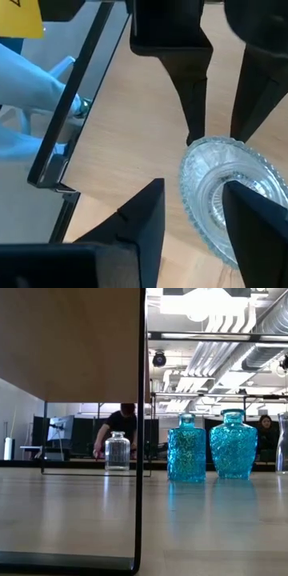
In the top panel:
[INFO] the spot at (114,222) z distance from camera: 2.7 in.
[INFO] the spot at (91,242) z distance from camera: 2.3 in.
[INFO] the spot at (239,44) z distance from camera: 7.6 in.
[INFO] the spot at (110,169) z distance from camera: 8.6 in.
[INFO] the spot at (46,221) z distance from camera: 56.2 in.
